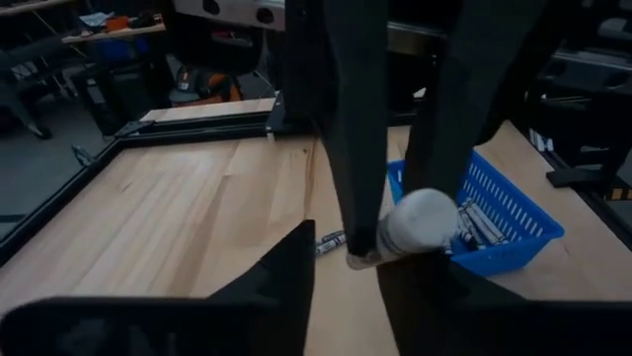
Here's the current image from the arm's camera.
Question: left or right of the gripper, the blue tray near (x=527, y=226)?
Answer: right

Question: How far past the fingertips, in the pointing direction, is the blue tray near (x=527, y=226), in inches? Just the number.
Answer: 6.9

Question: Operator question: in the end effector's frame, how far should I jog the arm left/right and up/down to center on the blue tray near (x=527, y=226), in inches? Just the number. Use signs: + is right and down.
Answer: [7.5, 3.5]

